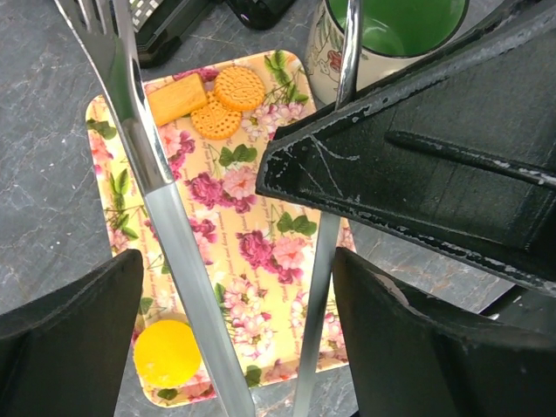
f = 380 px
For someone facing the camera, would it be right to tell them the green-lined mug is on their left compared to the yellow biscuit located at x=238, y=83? yes
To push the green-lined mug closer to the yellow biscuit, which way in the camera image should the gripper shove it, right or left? left
